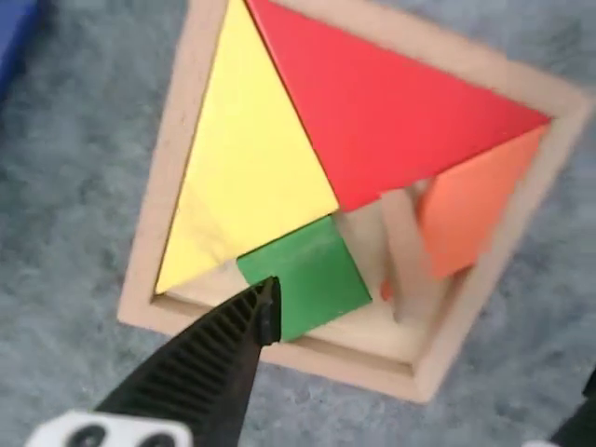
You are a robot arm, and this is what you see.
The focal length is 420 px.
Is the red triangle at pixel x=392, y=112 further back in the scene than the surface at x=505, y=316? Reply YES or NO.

NO

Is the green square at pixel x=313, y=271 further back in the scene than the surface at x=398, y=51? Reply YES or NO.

YES

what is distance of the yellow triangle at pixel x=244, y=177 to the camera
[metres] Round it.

Approx. 0.13 m

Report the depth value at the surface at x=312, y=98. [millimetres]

Approx. 124 mm

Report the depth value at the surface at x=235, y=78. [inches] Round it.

Approx. 5 in

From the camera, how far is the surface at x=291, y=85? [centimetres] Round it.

Approx. 12 cm

